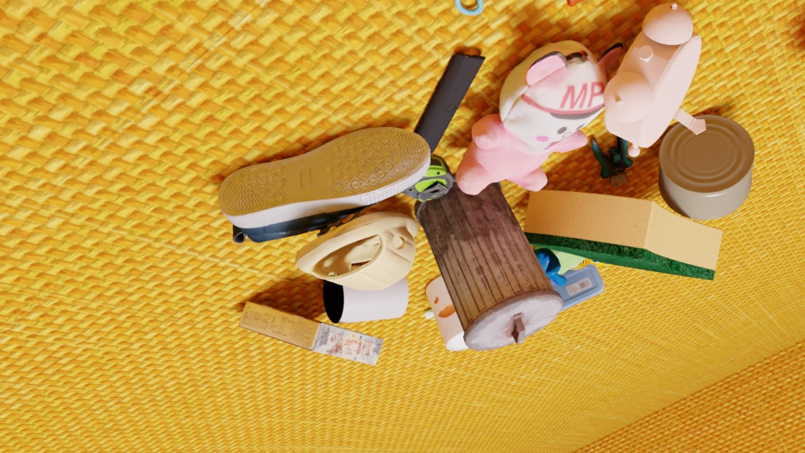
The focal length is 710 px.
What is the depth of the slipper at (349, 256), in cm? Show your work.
Opposite edges: (298, 253), (415, 253)
Real size across the line of sight: about 13.8 cm
Size in the image = 415 - 298 = 117 px
Distance = focal length * real size / size in the image = 710 * 13.8 / 117 = 83.7 cm
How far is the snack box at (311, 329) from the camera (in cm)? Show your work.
Opposite edges: (241, 314), (379, 354)
Real size across the line of sight: about 20.3 cm
Size in the image = sqrt((379 - 241)^2 + (354 - 314)^2) = 144 px
Distance = focal length * real size / size in the image = 710 * 20.3 / 144 = 100.1 cm
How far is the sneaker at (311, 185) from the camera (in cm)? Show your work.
Opposite edges: (223, 214), (429, 146)
Real size across the line of sight: about 23.6 cm
Size in the image = sqrt((429 - 223)^2 + (214 - 146)^2) = 217 px
Distance = focal length * real size / size in the image = 710 * 23.6 / 217 = 77.2 cm
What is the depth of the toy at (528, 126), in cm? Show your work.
Opposite edges: (577, 41), (471, 194)
Real size across the line of sight: about 20.6 cm
Size in the image = sqrt((577 - 471)^2 + (194 - 41)^2) = 186 px
Distance = focal length * real size / size in the image = 710 * 20.6 / 186 = 78.6 cm
